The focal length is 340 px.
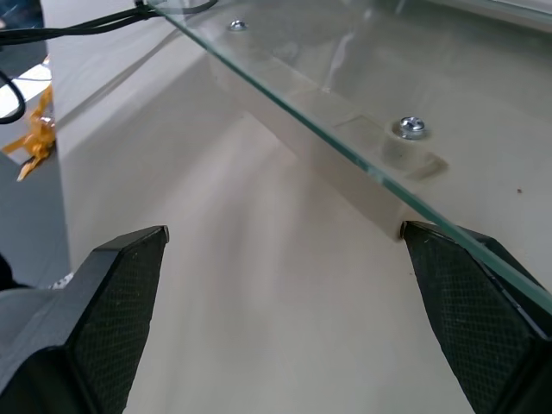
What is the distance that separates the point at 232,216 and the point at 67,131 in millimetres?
186

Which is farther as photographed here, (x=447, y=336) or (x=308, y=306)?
(x=308, y=306)

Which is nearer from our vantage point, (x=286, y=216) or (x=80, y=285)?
(x=80, y=285)

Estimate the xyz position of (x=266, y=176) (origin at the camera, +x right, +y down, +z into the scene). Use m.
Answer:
(-0.002, -0.015, 0.172)

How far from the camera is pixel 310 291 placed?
0.13 m

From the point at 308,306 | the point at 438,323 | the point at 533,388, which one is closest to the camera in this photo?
the point at 533,388

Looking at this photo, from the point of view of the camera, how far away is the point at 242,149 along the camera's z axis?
0.621ft

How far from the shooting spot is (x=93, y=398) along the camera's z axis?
60mm

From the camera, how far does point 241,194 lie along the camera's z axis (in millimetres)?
172

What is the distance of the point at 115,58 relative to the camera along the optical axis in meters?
0.31

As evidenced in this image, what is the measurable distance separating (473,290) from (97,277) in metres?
0.07

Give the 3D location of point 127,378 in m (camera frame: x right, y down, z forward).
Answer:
(-0.031, 0.037, 0.072)

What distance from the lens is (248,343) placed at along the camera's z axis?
0.419 ft

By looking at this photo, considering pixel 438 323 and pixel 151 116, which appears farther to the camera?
pixel 151 116

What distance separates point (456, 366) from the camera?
0.238 feet

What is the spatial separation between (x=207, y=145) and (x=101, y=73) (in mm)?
174

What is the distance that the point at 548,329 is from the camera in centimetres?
5.5

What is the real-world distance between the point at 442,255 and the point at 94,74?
0.33 metres

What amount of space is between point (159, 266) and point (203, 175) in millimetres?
98

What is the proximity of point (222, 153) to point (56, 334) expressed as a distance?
0.15 m

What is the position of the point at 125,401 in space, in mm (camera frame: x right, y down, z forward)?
(-31, 42, 72)

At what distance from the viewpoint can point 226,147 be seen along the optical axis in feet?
0.64

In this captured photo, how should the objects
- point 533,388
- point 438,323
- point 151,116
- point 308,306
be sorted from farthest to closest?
point 151,116, point 308,306, point 438,323, point 533,388
